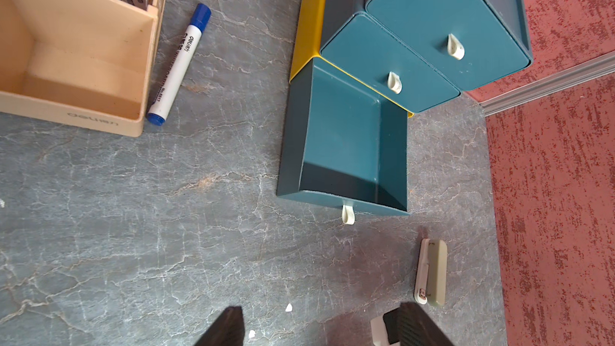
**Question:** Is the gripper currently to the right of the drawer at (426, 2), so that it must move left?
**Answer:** No.

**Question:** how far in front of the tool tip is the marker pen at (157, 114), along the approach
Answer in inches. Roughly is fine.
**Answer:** 7 inches forward.

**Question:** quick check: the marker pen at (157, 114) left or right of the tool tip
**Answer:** Left, judging by the image.

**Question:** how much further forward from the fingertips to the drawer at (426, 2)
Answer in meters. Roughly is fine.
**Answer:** Estimated 0.20 meters.

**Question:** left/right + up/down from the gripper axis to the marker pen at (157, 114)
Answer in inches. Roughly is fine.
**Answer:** Move the gripper 6 inches left and 1 inch up.

